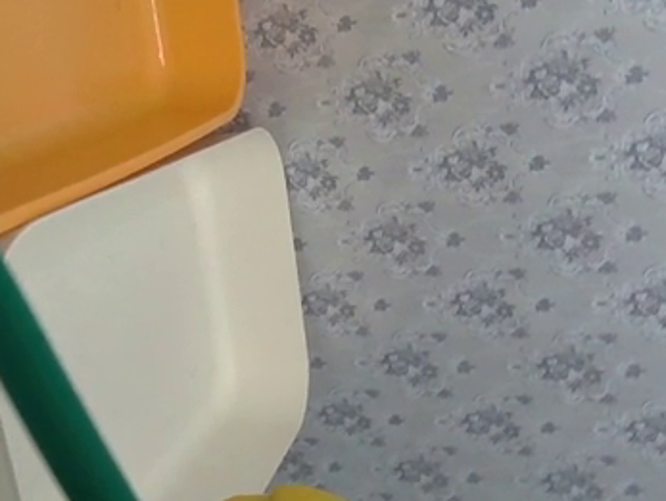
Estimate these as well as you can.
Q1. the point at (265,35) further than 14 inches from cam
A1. Yes

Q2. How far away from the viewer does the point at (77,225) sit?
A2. Roughly 0.454 meters

